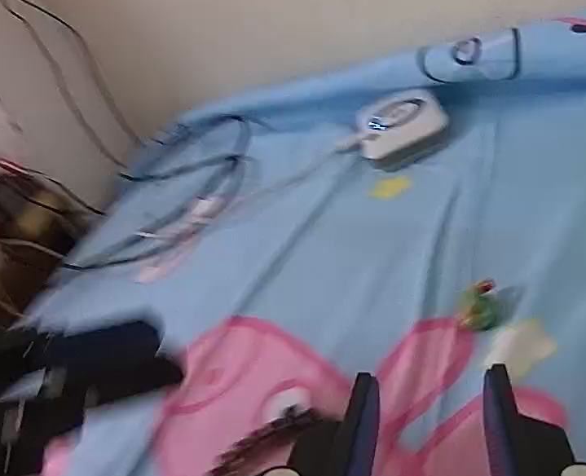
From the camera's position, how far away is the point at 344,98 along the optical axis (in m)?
0.410

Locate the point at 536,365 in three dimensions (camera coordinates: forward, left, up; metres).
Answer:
(0.163, -0.088, -0.048)

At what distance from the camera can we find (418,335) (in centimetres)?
20.7

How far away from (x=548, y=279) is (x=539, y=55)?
16.2 cm

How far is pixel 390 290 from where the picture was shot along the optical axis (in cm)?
23.8

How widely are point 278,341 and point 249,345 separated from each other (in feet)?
0.067

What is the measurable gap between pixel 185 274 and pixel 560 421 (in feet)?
0.960

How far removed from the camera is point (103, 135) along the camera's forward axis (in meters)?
0.717

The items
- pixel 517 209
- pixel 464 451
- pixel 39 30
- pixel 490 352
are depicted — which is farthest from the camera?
pixel 39 30

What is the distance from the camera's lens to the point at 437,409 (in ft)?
0.577

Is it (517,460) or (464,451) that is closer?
(517,460)

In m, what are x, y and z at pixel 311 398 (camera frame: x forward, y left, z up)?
(0.217, -0.006, -0.072)

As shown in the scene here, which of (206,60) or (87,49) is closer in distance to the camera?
(206,60)

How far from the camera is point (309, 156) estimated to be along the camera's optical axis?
39.8 cm

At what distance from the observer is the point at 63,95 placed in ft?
2.195

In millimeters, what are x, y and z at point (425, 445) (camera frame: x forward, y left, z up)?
(168, -46, -77)

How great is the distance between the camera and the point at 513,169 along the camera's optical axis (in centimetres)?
25.0

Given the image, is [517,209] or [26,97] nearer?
[517,209]

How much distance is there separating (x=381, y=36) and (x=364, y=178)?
139 mm

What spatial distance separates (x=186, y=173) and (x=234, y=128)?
7.2cm

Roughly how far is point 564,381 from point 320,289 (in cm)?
14.4

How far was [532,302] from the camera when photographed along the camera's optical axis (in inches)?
7.26

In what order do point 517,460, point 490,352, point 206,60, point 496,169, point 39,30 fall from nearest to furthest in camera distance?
point 517,460 < point 490,352 < point 496,169 < point 206,60 < point 39,30
